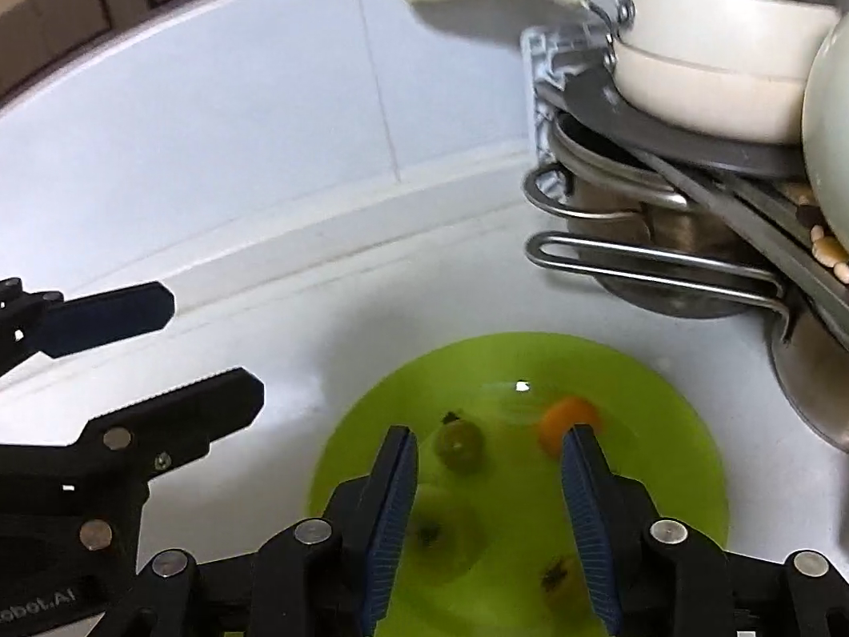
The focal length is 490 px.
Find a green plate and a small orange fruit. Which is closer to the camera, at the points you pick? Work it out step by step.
Green plate: pixel (483, 634), depth ~ 19.3 cm
Small orange fruit: pixel (572, 410), depth ~ 25.3 cm
Comparison: 19.3 < 25.3
Answer: green plate
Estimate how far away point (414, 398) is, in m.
0.293
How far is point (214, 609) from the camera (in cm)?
6.1
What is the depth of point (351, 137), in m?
0.383
